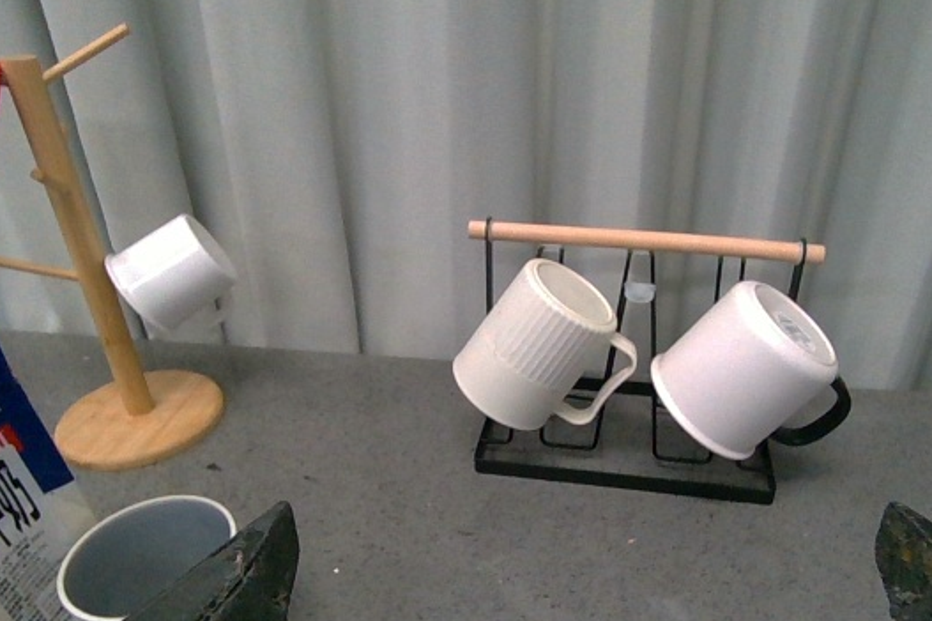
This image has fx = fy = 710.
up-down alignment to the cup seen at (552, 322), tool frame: down: 5.3 in
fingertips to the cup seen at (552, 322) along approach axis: 13.0 in
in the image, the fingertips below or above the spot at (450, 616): above
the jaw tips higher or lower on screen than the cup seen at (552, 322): lower
